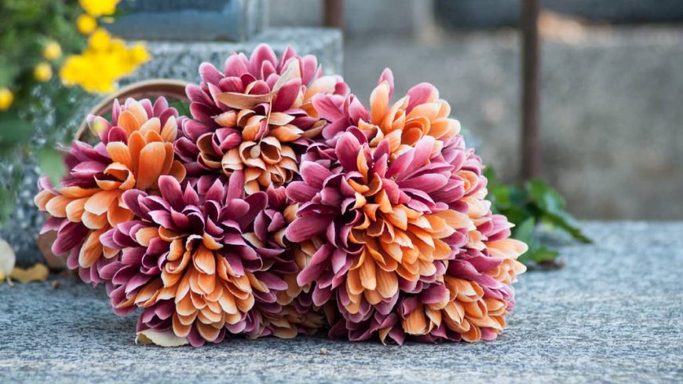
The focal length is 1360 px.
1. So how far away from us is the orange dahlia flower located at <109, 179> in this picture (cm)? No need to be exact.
Roughly 95 cm.
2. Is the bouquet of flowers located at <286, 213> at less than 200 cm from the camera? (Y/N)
Y.
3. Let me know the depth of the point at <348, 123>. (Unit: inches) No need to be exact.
Roughly 38 in.
